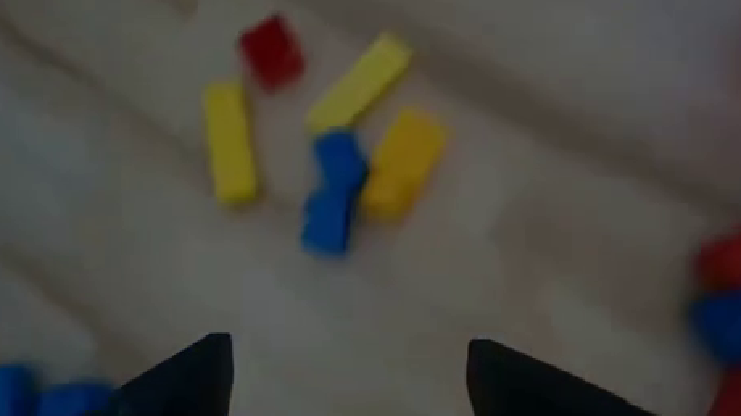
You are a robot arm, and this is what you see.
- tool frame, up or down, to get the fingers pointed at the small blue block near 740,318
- down
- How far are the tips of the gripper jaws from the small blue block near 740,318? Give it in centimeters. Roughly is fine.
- 26 cm
